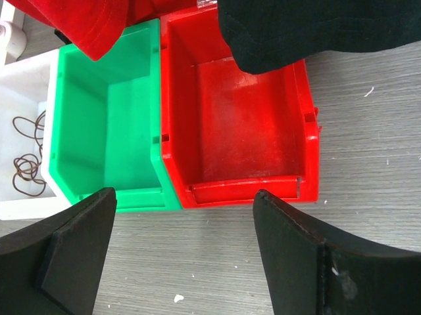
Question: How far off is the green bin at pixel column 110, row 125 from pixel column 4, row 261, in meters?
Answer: My estimate is 0.310 m.

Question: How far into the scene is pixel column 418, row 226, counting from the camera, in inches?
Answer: Approximately 9.6 in.

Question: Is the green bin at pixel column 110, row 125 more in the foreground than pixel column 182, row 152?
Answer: no

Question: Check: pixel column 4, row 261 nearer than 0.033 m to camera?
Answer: no

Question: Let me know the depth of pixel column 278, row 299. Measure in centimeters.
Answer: Roughly 11.1 cm.

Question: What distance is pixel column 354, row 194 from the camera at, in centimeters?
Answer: The depth is 26.2 cm.

